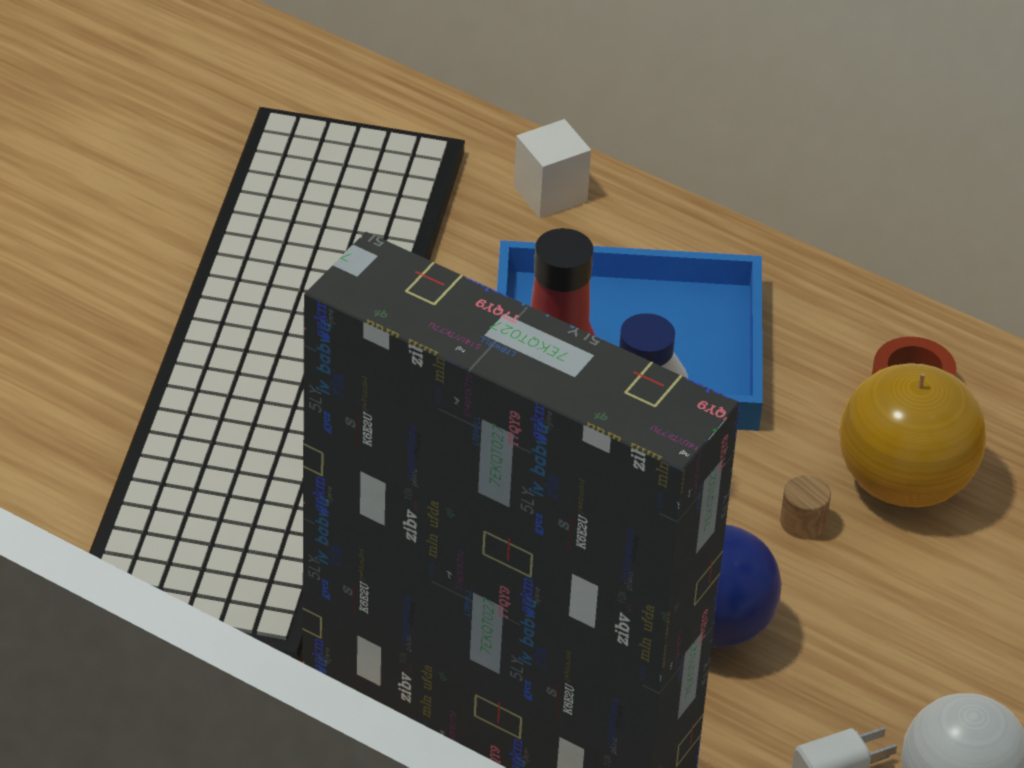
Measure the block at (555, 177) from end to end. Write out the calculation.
Physical size ~ 5.2 cm
Opposite edges: (538, 128), (566, 208)
Size in pixels = sqrt((566 - 538)**2 + (208 - 128)**2) = 85 px
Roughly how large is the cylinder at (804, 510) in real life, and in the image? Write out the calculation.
Physical size ~ 3.4 cm
Opposite edges: (801, 537), (809, 476)
Size in pixels = sqrt((809 - 801)**2 + (537 - 476)**2) = 62 px
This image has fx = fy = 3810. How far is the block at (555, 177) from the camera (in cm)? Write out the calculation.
Depth = focal length * physical size / size in pixels = 3810 * 5.2 / 85 = 233.1 cm
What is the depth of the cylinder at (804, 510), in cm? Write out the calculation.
Depth = focal length * physical size / size in pixels = 3810 * 3.4 / 62 = 208.9 cm
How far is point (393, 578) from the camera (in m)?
1.94
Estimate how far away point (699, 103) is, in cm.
264.0
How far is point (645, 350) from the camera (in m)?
2.07
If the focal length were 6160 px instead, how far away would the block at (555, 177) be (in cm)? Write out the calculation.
Depth = focal length * physical size / size in pixels = 6160 * 5.2 / 85 = 376.8 cm
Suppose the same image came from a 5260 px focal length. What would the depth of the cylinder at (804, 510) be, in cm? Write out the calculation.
Depth = focal length * physical size / size in pixels = 5260 * 3.4 / 62 = 288.5 cm
